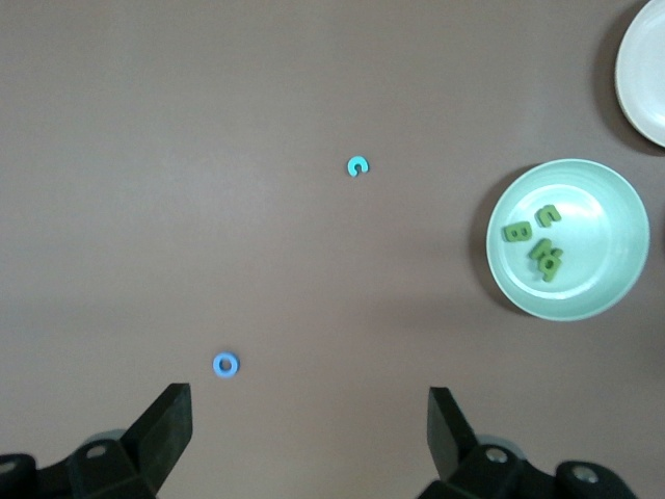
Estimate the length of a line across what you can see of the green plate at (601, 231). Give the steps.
Actual size ~ 19.9 cm
Opposite edges: (567, 159), (567, 320)
Size in pixels = 320 - 159 = 161 px
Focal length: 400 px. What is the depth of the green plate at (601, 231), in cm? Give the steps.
Distance from the camera = focal length * actual size / size in pixels = 400 * 19.9 / 161 = 49.4 cm
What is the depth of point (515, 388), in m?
0.536
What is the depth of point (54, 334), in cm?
53.7
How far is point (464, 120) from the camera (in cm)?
50.3
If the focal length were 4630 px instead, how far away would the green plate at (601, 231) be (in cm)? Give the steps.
Distance from the camera = focal length * actual size / size in pixels = 4630 * 19.9 / 161 = 572.3 cm
